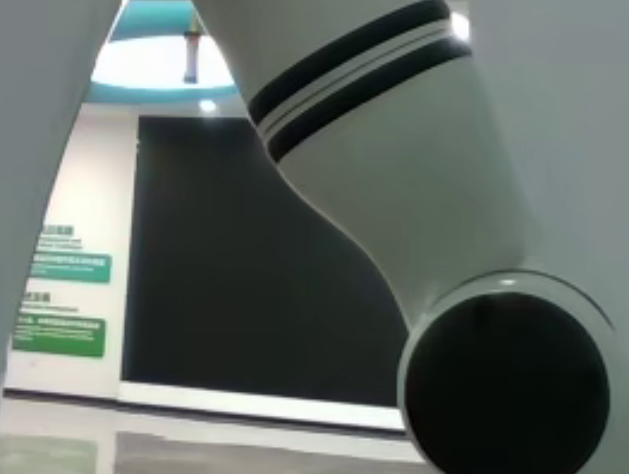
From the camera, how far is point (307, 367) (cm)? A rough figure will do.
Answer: approx. 306 centimetres
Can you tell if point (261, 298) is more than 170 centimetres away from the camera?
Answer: yes
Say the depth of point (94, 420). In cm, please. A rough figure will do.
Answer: approx. 318 centimetres
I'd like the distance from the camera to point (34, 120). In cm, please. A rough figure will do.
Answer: approx. 30 centimetres
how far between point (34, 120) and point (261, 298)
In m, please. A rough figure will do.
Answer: approx. 2.80 metres
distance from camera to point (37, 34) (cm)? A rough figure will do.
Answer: approx. 30 centimetres
